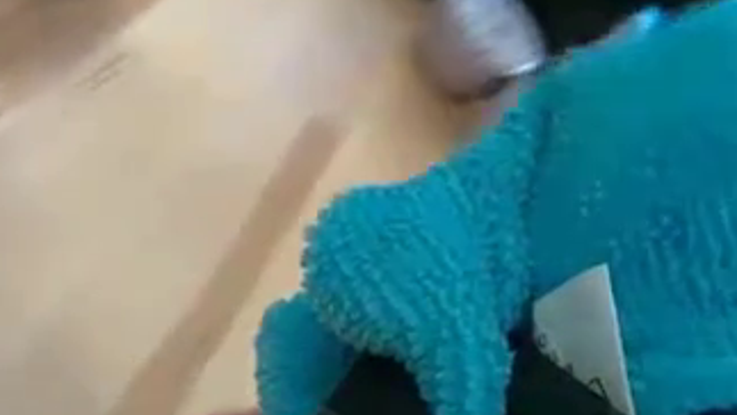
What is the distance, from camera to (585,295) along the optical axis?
0.099m

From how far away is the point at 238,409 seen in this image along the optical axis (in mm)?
216

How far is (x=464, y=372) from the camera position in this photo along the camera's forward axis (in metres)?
0.080

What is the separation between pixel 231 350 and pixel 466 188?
14.0 cm

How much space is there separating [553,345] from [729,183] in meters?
0.040

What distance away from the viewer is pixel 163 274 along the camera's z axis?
0.729 feet

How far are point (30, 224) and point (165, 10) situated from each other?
102mm

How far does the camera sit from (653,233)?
10.7 centimetres

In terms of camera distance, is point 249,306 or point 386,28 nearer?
point 249,306

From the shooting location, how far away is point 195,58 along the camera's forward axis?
10.60 inches

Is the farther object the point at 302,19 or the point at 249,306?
the point at 302,19

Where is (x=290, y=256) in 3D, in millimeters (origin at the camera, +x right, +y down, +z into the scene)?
(-26, 17, 254)

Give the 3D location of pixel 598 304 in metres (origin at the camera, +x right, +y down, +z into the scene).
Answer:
(0.031, 0.013, 0.098)

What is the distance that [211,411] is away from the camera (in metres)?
0.211

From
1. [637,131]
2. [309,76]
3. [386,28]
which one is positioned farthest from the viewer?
[386,28]

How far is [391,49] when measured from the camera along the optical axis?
1.126 ft

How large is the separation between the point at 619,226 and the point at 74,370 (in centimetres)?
14.8

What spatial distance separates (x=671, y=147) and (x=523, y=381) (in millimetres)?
55

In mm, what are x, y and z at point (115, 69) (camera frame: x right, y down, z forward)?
(-82, -45, 245)

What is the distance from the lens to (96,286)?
8.19 inches

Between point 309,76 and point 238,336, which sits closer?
point 238,336

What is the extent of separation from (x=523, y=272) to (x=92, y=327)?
0.463ft

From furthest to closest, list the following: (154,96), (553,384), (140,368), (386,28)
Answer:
(386,28) > (154,96) > (140,368) > (553,384)
